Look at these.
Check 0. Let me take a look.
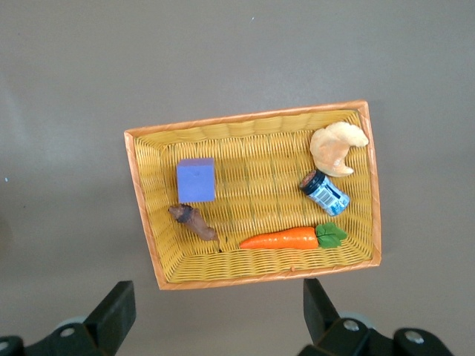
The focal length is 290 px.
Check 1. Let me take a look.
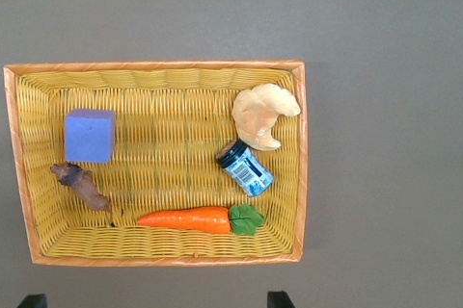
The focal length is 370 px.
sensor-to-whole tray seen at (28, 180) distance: 51 centimeters
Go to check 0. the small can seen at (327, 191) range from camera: 49 centimeters
